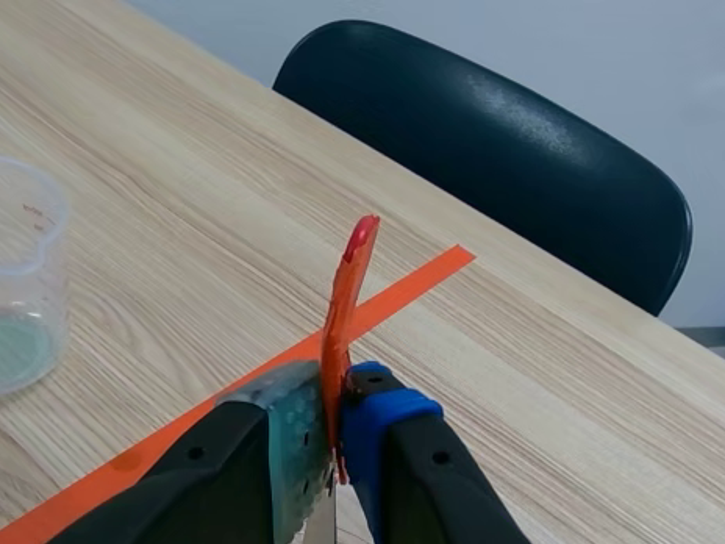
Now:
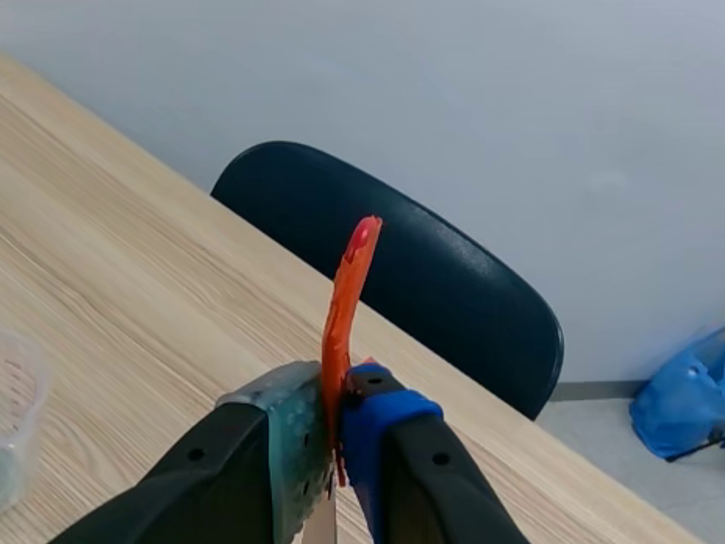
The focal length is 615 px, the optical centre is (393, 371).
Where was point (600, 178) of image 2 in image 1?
[710, 82]
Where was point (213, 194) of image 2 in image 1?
[275, 87]
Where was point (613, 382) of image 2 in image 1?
[720, 327]
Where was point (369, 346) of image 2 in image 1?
[453, 233]
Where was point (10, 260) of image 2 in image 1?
[52, 143]
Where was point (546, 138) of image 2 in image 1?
[646, 34]
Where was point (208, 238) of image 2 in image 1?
[270, 127]
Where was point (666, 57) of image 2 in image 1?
out of view
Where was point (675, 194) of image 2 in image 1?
out of view
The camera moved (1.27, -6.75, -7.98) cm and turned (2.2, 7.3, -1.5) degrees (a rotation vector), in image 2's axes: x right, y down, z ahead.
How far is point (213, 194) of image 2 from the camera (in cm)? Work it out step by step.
Match in image 1: (275, 87)
Lens distortion: small
Corrected for the turn = (275, 87) rotated by (-2.2, -7.3, 1.5) degrees = (201, 103)
Shift in y = 103 − 194 = -91 px
Pixels from centre = 103 − 371 = -268 px
Depth = (focal length × move down − pixels from centre × move ahead) / shift = (615 × (-6.75) − (-268) × (-7.98)) / (-91) = (-4151.25 − 2138.64) / (-91) = -6289.89 / (-91) = 69.1 cm
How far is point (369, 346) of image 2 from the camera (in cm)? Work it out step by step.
Match in image 1: (453, 233)
Lens distortion: small
Corrected for the turn = (453, 233) rotated by (-2.2, -7.3, 1.5) degrees = (378, 259)
Shift in y = 259 − 346 = -87 px
Pixels from centre = 259 − 371 = -112 px
Depth = (focal length × move down − pixels from centre × move ahead) / shift = (615 × (-6.75) − (-112) × (-7.98)) / (-87) = (-4151.25 − 893.76) / (-87) = -5045.01 / (-87) = 58.0 cm
